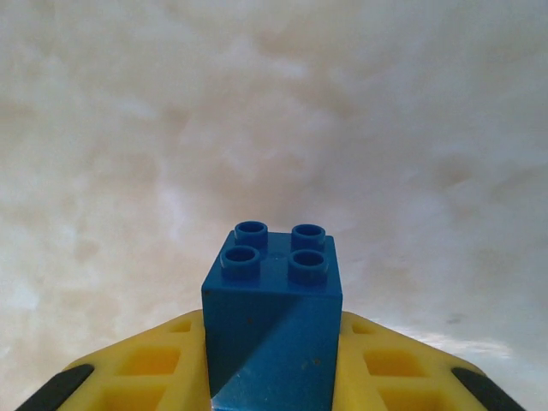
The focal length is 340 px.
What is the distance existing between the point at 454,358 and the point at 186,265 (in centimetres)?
12.1

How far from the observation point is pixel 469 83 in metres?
0.136

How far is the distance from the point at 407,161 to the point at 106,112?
0.134m

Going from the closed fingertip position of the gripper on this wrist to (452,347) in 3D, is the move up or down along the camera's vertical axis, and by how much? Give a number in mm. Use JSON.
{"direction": "down", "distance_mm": 32}

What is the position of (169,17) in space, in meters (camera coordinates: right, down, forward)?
(-0.041, -0.080, 0.140)

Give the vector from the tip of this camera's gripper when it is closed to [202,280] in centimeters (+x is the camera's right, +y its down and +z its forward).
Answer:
(-3.2, 0.0, 6.8)

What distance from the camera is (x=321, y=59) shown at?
0.455 ft

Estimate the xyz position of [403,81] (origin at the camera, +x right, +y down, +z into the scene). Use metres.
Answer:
(0.056, -0.052, 0.138)

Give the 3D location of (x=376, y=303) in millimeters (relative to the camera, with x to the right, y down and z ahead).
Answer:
(50, 44, 157)

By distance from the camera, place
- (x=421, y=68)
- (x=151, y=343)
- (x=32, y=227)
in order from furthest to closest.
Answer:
(x=32, y=227) > (x=421, y=68) > (x=151, y=343)

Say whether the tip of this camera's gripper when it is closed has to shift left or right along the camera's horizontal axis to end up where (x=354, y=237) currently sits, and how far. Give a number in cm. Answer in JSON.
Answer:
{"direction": "right", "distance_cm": 3.8}

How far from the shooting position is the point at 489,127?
13.9cm

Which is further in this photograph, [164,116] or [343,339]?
[164,116]

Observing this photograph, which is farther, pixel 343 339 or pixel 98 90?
pixel 98 90

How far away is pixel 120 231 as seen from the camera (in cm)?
16.0

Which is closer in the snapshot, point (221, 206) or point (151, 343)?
point (151, 343)

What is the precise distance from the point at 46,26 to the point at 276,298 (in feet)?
0.512

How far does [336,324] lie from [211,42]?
123mm

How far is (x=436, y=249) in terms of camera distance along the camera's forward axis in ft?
0.492

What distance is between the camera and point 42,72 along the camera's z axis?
0.148 m

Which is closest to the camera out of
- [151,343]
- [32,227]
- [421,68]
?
[151,343]

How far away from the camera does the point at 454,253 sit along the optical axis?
0.150 meters

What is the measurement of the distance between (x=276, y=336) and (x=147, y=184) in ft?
0.344

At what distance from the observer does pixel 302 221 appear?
0.152 m

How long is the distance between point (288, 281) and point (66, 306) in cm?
14.5

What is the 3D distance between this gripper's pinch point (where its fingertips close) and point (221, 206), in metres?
0.073

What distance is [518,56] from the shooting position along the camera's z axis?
0.436ft
